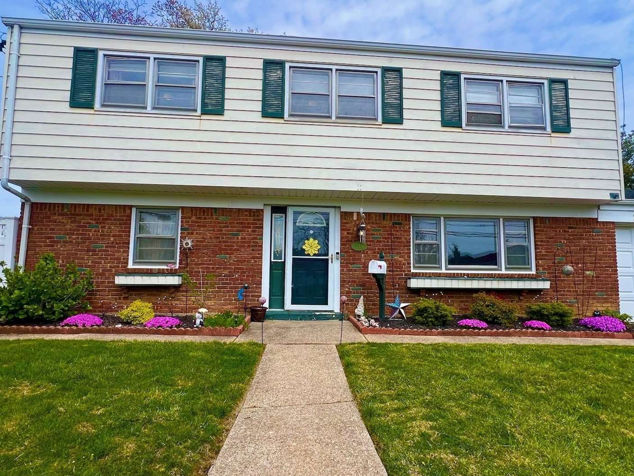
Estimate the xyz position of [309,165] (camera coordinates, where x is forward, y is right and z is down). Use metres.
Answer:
(6.74, -0.13, -1.38)

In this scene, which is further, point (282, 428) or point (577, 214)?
point (577, 214)

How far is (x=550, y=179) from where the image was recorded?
6.96 meters

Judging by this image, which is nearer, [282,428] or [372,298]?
[282,428]

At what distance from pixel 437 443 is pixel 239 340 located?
3364 millimetres

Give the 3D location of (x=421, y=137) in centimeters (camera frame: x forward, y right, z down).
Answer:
(697, 212, -200)

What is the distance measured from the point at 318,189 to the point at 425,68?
340 centimetres

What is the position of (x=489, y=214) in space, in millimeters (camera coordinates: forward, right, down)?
(7359, 3765, -491)

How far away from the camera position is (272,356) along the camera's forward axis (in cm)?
433

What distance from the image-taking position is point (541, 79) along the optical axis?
7336mm

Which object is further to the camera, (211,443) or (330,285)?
(330,285)

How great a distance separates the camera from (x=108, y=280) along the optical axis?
22.2 feet

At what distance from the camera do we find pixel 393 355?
431cm

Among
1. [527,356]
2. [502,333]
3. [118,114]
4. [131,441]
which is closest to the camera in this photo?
[131,441]

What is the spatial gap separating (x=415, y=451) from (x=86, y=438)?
7.67 feet

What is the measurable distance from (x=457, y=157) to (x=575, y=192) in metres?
2.61

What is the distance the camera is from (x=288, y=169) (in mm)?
6697

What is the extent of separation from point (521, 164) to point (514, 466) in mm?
6392

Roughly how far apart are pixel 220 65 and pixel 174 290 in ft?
14.8

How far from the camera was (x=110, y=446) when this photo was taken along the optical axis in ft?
7.64

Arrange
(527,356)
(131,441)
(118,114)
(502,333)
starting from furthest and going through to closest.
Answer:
(118,114) → (502,333) → (527,356) → (131,441)

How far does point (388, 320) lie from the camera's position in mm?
6500

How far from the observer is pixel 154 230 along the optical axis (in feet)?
23.2
